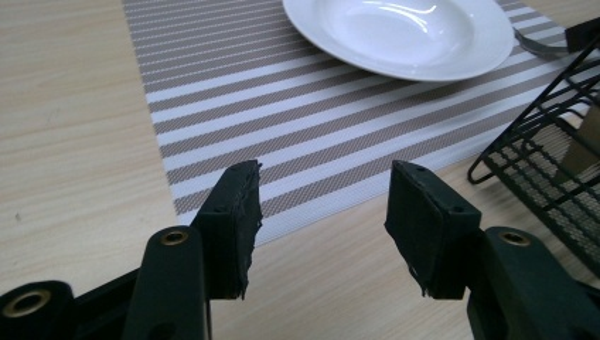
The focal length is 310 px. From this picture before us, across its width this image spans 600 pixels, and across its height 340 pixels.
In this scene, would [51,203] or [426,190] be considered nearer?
[426,190]

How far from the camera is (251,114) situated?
238 mm

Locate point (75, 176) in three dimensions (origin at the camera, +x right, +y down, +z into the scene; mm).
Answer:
(-144, 4, 195)

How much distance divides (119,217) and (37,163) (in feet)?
0.239

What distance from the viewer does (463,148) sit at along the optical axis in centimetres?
23.6

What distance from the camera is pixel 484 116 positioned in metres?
0.258

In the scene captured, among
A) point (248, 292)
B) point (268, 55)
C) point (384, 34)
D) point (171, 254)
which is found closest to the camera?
point (171, 254)

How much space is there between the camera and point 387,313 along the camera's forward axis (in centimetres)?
16.5

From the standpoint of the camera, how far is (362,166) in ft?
0.716

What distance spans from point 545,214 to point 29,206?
0.300 metres

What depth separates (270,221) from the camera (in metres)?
0.189

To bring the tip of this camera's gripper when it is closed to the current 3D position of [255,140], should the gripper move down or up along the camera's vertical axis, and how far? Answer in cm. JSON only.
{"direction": "up", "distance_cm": 2.9}

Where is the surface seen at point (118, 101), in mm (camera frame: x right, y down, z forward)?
(-140, -53, 234)

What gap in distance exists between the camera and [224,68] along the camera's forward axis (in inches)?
10.43

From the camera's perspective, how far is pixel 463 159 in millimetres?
230

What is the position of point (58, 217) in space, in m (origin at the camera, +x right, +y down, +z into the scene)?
(-0.142, 0.028, 0.179)

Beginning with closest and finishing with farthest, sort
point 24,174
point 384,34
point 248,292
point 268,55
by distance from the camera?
point 248,292 < point 24,174 < point 268,55 < point 384,34

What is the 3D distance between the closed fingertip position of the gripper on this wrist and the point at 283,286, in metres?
0.081

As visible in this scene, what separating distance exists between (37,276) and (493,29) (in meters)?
0.386

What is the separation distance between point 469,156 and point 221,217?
216 millimetres

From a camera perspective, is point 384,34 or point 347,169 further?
point 384,34

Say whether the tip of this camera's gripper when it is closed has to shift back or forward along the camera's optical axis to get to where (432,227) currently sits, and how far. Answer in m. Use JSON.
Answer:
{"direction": "back", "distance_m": 0.038}

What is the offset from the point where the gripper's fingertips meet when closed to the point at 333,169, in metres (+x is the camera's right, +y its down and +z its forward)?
(0.014, -0.008, 0.101)

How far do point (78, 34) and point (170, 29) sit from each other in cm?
8.0

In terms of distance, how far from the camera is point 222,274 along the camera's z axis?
7.9 centimetres

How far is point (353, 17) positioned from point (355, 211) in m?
0.218

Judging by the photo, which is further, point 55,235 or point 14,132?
point 14,132
